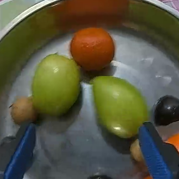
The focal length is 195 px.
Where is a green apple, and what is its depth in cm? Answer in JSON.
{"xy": [55, 84], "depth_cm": 14.2}
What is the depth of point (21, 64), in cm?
18.4
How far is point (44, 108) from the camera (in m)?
0.15
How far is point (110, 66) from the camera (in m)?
0.18
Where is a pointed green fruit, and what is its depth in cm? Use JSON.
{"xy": [118, 105], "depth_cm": 13.8}
